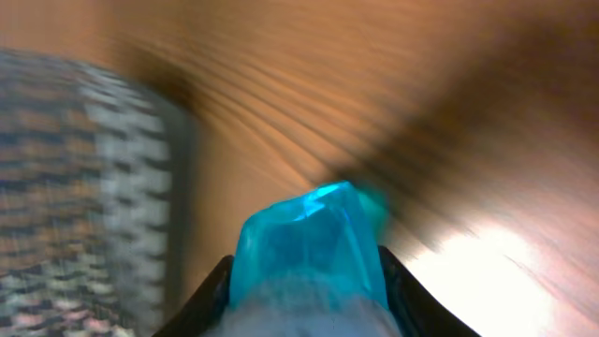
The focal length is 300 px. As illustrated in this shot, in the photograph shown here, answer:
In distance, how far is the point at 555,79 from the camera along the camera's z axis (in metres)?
0.111

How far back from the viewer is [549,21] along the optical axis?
4.34 inches

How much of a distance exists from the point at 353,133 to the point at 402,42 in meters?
0.054

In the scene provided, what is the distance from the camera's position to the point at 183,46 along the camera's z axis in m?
0.301

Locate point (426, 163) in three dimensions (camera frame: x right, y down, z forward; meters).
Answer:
(0.064, -0.002, 0.149)

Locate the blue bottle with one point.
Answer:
[309, 248]

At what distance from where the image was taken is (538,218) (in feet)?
0.395

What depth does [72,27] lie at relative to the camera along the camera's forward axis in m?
0.553

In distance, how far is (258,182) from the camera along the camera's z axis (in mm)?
243

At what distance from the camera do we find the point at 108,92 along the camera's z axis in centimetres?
26.2

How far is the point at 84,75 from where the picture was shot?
27.3cm

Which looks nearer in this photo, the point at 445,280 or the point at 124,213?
the point at 445,280

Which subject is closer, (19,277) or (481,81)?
(481,81)

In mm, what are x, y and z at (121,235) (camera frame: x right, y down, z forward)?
(-150, 58, 257)

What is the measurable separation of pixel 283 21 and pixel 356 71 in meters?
0.069

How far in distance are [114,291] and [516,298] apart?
30.5 centimetres

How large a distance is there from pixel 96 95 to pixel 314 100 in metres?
0.188

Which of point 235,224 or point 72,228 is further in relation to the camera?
point 235,224
